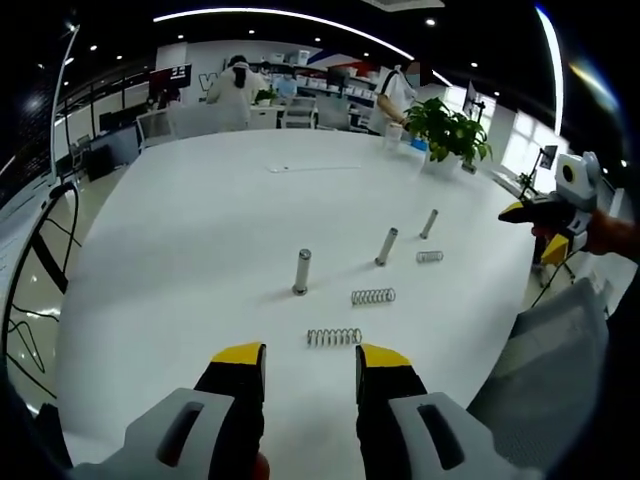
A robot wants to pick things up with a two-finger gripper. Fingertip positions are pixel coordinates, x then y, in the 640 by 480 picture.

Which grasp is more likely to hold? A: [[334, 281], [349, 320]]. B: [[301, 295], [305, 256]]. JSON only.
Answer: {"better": "B", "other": "misses"}

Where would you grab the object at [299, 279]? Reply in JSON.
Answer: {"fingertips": [[297, 258], [309, 292]]}

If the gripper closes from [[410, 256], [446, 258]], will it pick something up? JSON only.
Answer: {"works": true}

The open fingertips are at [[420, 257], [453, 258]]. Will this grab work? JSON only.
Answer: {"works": false, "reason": "finger_hits_object"}

